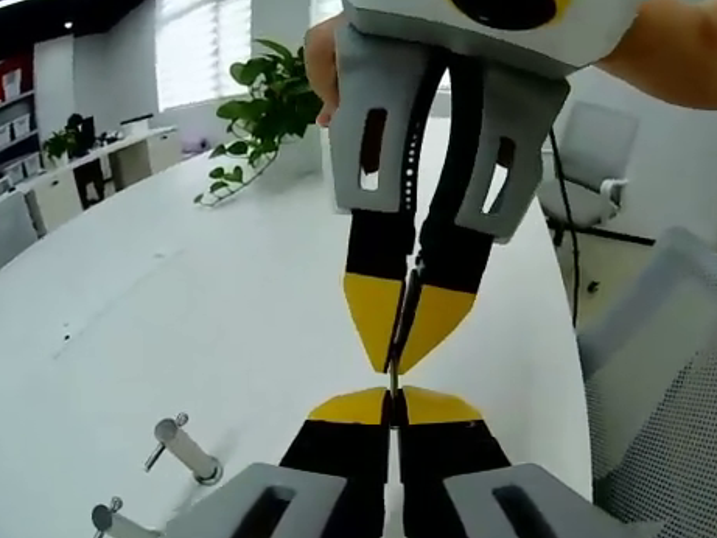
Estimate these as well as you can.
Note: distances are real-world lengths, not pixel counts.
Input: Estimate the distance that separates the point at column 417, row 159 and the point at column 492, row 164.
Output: 2.6 centimetres
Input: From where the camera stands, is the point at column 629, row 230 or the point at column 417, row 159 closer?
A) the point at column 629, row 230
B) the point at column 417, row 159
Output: B)
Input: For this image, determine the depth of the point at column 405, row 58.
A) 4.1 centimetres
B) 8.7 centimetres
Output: B)
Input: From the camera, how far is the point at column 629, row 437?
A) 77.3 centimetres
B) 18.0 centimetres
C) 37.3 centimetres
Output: B)
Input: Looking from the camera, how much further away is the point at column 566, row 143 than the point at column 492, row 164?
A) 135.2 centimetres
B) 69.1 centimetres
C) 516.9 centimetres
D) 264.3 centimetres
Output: A)
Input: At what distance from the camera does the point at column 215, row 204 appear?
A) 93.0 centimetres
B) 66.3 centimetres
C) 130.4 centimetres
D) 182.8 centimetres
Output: B)
